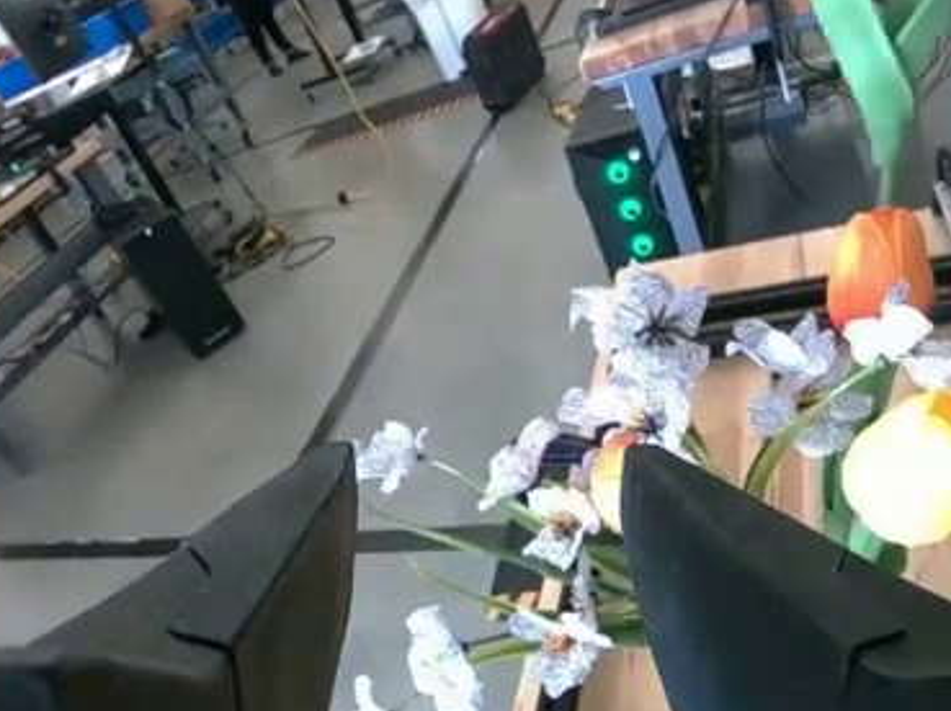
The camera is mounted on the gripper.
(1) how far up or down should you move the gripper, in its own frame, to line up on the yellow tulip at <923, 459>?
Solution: down by 1.9 inches
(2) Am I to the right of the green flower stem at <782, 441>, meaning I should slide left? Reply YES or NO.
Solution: NO
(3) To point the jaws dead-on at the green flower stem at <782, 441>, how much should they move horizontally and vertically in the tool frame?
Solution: right by 4.1 inches and down by 2.6 inches
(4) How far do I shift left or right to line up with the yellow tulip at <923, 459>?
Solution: right by 4.8 inches
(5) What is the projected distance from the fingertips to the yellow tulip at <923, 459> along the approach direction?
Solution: ~3.9 inches
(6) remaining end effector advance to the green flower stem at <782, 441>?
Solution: ~5.7 inches
